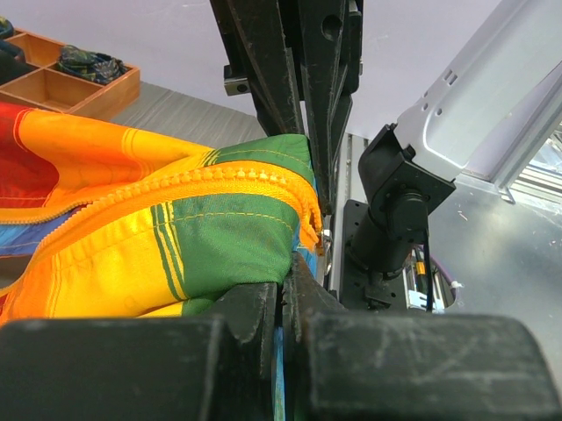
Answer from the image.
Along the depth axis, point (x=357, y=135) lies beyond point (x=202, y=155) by 20 inches.
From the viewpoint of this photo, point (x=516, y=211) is 24 inches away.
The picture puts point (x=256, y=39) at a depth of 6 inches.
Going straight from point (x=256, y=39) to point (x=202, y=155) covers 2 inches.
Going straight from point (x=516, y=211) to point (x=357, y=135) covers 11 inches.
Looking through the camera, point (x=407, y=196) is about 13 inches away.
